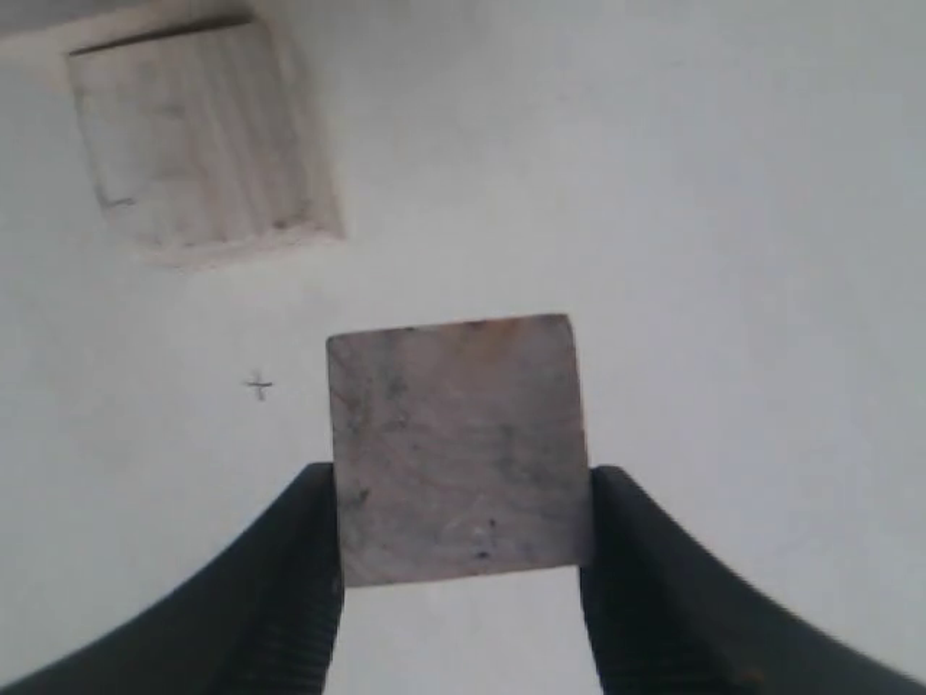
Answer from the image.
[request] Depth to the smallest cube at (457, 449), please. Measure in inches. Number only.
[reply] 3.9
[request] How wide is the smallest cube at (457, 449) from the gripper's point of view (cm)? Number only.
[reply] 3.5
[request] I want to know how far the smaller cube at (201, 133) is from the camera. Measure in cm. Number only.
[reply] 16.2
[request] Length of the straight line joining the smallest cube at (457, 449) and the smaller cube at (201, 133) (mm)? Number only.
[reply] 105
